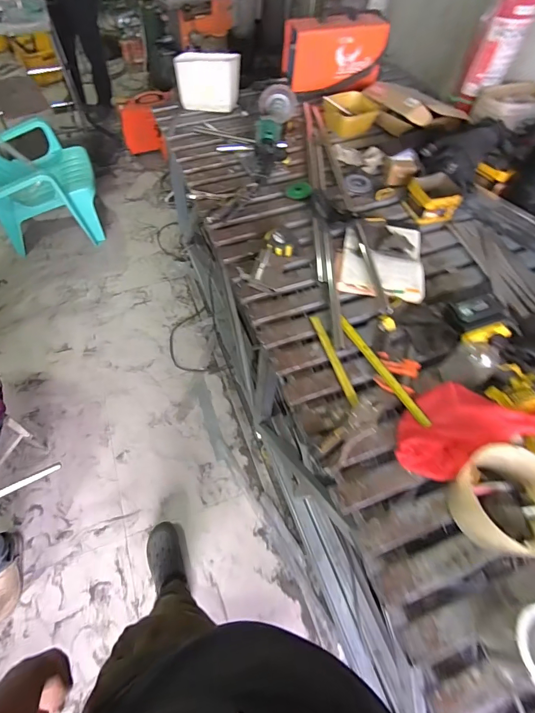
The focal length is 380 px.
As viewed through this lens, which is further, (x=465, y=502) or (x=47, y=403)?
(x=47, y=403)

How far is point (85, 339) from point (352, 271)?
1.41 m

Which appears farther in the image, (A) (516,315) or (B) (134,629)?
(A) (516,315)

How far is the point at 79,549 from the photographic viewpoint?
4.648ft

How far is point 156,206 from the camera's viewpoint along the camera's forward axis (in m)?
2.32

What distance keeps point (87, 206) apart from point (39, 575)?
1.71 meters

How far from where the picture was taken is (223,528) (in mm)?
1502

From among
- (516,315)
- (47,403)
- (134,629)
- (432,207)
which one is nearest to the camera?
(134,629)

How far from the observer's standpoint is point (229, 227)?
1129 mm

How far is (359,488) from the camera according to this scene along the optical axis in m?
0.78

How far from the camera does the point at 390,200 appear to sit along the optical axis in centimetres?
123.9

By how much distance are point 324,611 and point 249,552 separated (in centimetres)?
29.5

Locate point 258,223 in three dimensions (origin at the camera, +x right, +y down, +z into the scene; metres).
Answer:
(-0.031, -0.415, 1.135)

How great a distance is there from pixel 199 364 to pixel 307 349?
3.231 feet

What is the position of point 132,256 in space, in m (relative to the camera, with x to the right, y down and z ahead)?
(-0.778, -0.583, 2.071)

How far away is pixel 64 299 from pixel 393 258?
1.72 m

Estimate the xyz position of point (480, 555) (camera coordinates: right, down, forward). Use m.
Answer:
(0.362, 0.336, 0.737)

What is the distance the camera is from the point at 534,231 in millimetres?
1139

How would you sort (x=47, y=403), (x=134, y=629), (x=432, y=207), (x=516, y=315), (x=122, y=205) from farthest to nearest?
1. (x=122, y=205)
2. (x=47, y=403)
3. (x=432, y=207)
4. (x=516, y=315)
5. (x=134, y=629)

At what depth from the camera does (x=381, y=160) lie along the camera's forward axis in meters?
1.26

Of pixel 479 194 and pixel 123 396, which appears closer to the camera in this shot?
pixel 479 194

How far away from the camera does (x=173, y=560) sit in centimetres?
137.5

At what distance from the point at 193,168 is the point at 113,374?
1.02m
